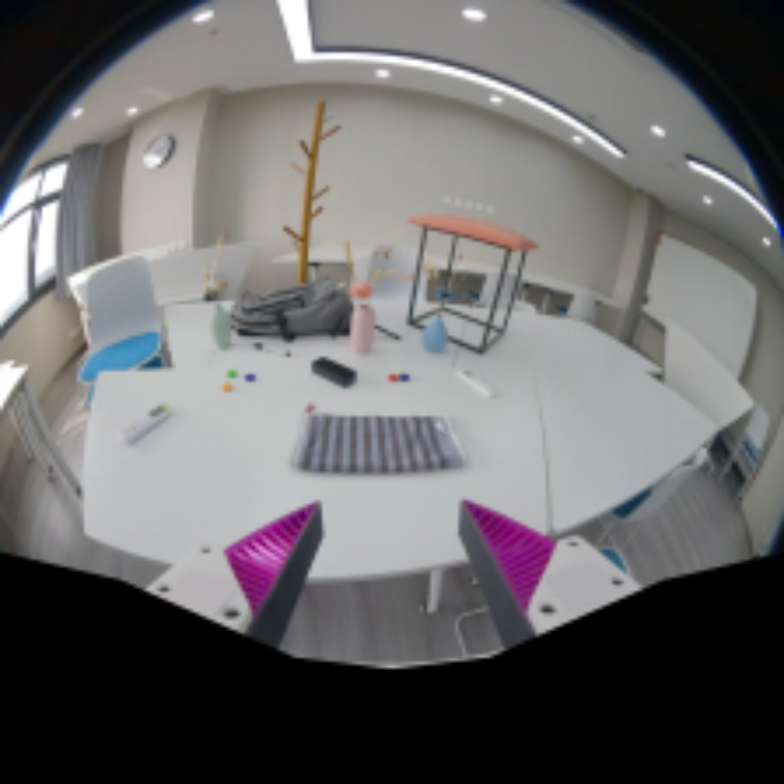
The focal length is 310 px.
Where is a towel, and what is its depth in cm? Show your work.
Position in the image: (372, 442)
Opposite edges: (299, 444), (456, 444)
Apparent size = 456 − 299 = 157 px
Actual size ≈ 34.9 cm
Distance = focal length × actual size / apparent size = 310 × 34.9 / 157 = 68.9 cm
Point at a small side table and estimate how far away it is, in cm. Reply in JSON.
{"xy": [474, 229], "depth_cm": 88.5}
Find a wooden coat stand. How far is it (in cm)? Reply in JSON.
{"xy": [313, 183], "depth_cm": 121.8}
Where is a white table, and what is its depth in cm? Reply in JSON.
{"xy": [596, 421], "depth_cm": 84.3}
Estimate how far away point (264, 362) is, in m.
0.885
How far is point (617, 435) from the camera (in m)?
0.791
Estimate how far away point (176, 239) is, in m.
1.990
